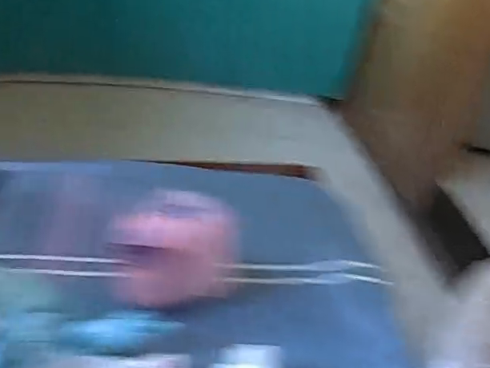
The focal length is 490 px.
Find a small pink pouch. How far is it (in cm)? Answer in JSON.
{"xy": [177, 246], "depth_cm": 27.0}
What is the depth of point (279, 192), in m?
0.423
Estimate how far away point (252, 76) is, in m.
1.597
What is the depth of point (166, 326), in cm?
28.3
